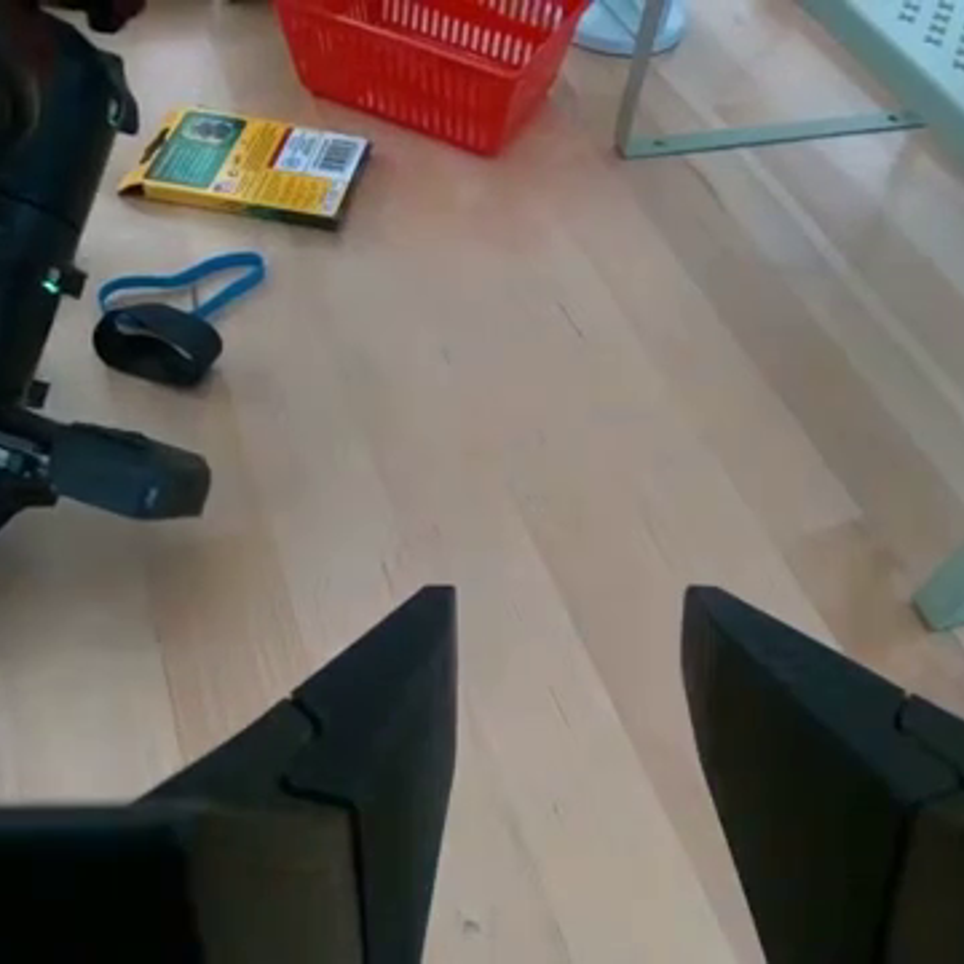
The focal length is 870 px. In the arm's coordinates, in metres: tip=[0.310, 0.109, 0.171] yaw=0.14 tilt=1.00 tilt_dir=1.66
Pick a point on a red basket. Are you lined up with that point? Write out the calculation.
Red basket: pixel (440, 65)
Going straight down, the gripper lands at: (484, 913)
Offset right in the image ≈ -0.032 m
Offset up in the image ≈ 0.388 m
Image right, in the arm's axes = (cos(yaw), sin(yaw)) = (cos(0.14), sin(0.14)) = (0.990, 0.140)
Image up, in the arm's axes = (-sin(yaw), cos(yaw)) = (-0.140, 0.990)
Move = offset right · image right + offset up · image up = -0.032 · (0.990, 0.140) + 0.388 · (-0.140, 0.990) = (-0.086, 0.380) m
Target = tip + move = (0.310, 0.109) + (-0.086, 0.380) = (0.224, 0.489) m
Distance to move = √((-0.086)² + 0.380²) = 0.390 m
Lined up (within 0.02 m)? 0.390 ≥ 0.02, so no
